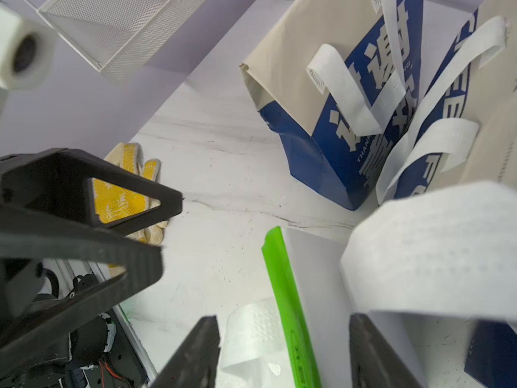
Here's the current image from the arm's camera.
In the approach direction, what's the distance between the fingertips and the bag at 360,0?
1. 214 millimetres 2. 143 millimetres
1.
I need to center on the bag at 360,0. Shift left or right?
1. right 2. left
1.
